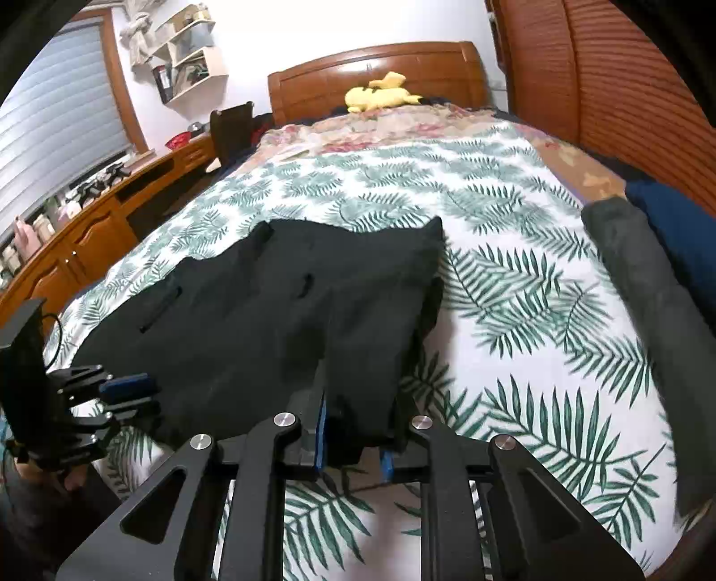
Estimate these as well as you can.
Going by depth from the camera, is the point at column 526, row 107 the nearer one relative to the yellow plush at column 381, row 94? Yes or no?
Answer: Yes
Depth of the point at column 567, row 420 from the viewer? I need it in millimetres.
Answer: 133
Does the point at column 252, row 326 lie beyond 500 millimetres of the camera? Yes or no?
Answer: No
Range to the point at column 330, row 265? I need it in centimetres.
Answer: 28.7
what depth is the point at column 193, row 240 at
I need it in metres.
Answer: 0.560
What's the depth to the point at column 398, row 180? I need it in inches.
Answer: 21.3
